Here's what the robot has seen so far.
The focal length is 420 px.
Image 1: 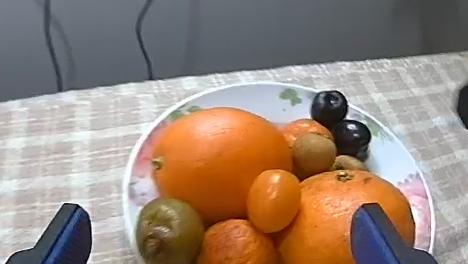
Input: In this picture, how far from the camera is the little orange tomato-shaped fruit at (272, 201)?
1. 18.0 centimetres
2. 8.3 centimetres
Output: 1. 18.0 centimetres
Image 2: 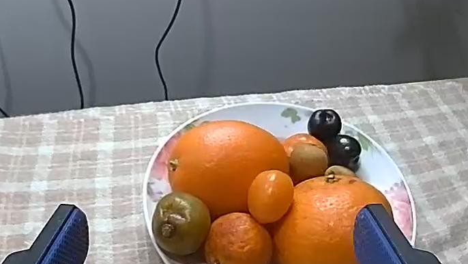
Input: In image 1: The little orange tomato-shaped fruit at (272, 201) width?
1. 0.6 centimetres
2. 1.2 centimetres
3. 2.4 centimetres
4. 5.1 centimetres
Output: 3. 2.4 centimetres
